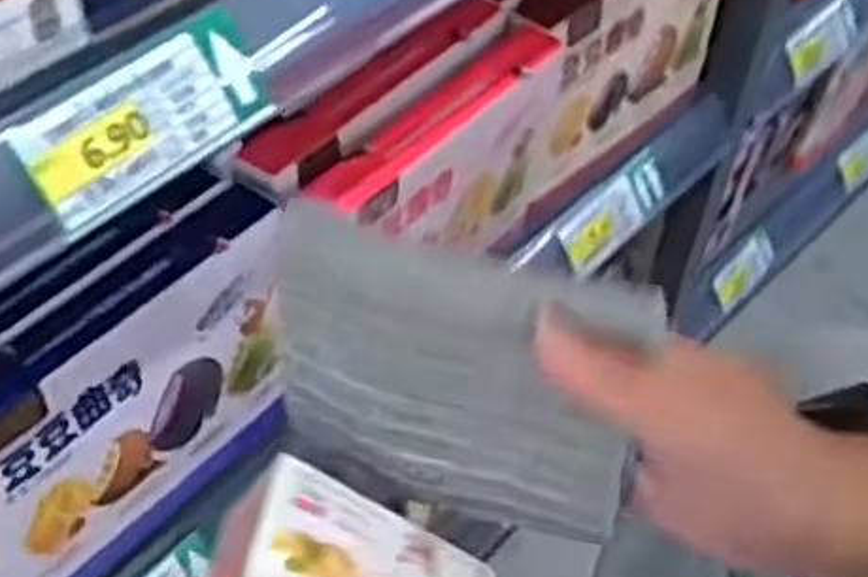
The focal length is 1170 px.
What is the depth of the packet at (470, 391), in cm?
39.1
